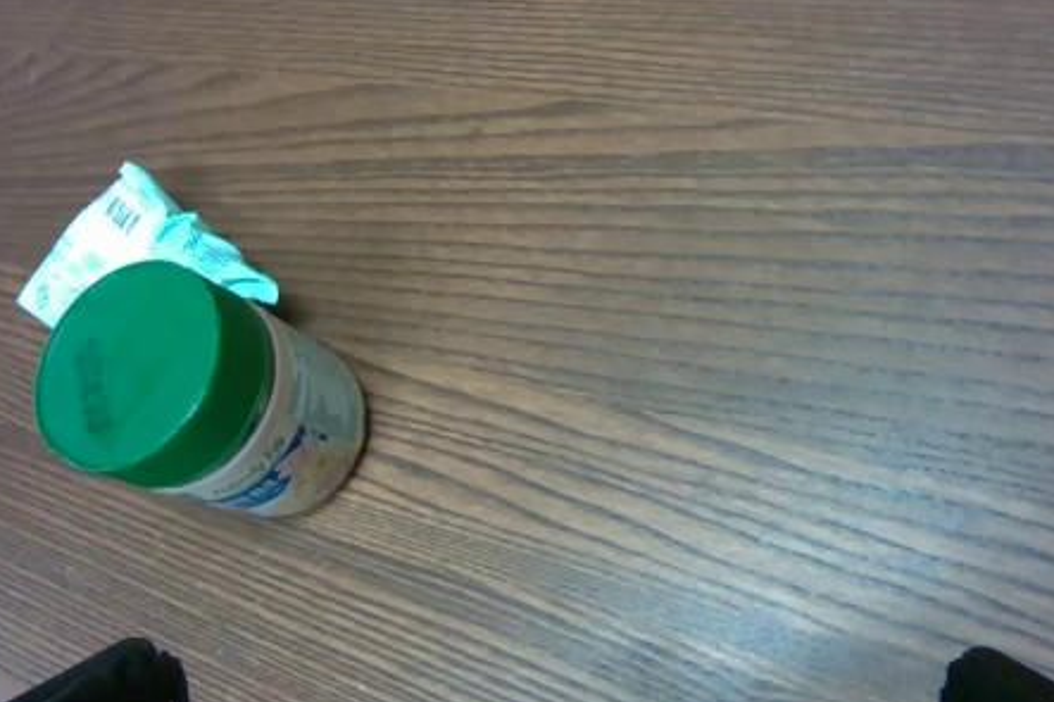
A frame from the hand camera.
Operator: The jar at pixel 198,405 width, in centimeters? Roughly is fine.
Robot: roughly 6 centimeters
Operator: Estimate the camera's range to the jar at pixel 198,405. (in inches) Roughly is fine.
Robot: The camera is 8 inches from the jar at pixel 198,405.
